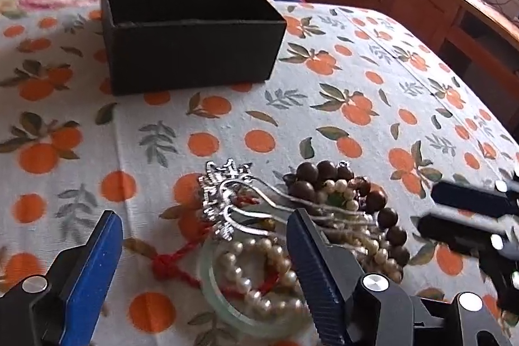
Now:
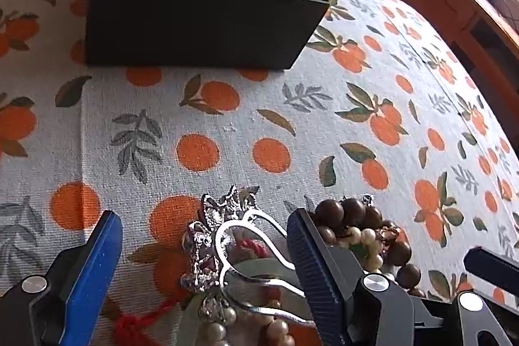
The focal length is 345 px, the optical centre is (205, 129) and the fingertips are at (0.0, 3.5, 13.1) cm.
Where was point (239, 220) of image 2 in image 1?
[237, 179]
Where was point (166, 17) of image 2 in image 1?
[167, 53]
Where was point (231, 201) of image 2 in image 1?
[229, 168]
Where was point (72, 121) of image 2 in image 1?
[109, 132]
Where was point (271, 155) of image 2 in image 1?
[259, 141]
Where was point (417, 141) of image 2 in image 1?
[388, 119]
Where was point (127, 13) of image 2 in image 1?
[138, 54]
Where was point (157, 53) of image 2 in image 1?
[165, 81]
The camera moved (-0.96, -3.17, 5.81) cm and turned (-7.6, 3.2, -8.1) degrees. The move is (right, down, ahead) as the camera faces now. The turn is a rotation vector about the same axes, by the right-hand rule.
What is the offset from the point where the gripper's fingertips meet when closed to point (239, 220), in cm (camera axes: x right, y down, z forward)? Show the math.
Match in image 1: (237, 179)
Lens distortion: small
Corrected for the turn = (237, 179) rotated by (7.6, -3.2, 8.1) degrees = (213, 136)
Parallax in y = 136 - 220 = -84 px
Pixels from centre = 136 - 129 = 7 px
Depth = (focal length * move down - pixels from centre * move ahead) / parallax = (345 * (-3.17) - 7 * 5.81) / (-84) = (-1093.65 - 40.67) / (-84) = -1134.32 / (-84) = 13.5 cm
Right of the camera: about 1.4 cm
Down from the camera: about 3.7 cm
Offset = (right, down, depth) - fingertips = (1.4, 3.7, 13.5) - (0.0, 3.5, 13.1) = (1.4, 0.2, 0.4) cm
Between the fingers? yes
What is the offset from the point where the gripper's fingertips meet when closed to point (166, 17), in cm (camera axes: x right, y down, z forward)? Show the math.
Match in image 1: (167, 53)
Lens distortion: too large to triangulate
Estimated depth: about 15.8 cm
Right of the camera: about -1.9 cm
Down from the camera: about -5.4 cm
Offset = (right, down, depth) - fingertips = (-1.9, -5.4, 15.8) - (0.0, 3.5, 13.1) = (-1.9, -8.9, 2.7) cm
Between the fingers? no
